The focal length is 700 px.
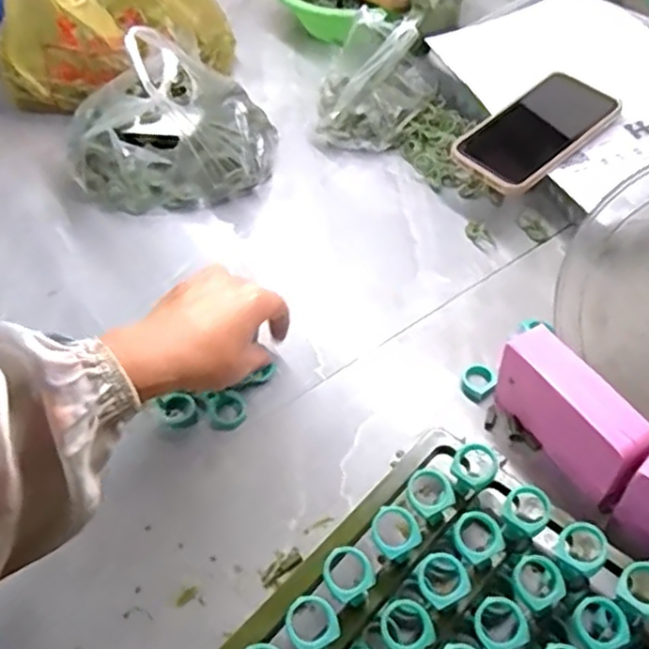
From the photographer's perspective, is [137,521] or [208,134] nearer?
[137,521]

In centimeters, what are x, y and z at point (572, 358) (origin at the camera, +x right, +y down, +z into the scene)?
(16.6, 2.3, 46.6)

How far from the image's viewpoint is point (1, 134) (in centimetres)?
77.6

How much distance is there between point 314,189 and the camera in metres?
0.695

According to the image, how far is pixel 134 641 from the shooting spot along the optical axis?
423 mm

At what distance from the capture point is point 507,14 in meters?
0.755

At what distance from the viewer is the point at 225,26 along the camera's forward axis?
2.717ft

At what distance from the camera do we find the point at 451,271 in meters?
0.607

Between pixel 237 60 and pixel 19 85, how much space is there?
236 millimetres

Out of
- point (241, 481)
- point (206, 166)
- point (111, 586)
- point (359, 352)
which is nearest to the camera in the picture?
point (111, 586)

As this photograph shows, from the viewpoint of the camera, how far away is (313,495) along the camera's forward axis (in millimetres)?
478

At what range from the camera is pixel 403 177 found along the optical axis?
2.278ft

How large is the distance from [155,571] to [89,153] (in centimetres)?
40.2

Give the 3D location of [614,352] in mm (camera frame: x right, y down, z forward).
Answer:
(203, 20, 485)

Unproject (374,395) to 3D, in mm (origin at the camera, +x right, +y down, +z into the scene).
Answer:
(38, 54, 531)

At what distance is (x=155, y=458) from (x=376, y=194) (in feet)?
1.106

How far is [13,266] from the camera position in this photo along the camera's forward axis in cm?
64.4

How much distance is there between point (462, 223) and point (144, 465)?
361mm

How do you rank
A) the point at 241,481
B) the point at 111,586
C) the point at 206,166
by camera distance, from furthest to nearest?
the point at 206,166 → the point at 241,481 → the point at 111,586

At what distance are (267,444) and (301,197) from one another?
27.8 centimetres

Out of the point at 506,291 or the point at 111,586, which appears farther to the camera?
the point at 506,291

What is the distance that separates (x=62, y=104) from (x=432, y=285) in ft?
1.495

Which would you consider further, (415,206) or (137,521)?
(415,206)
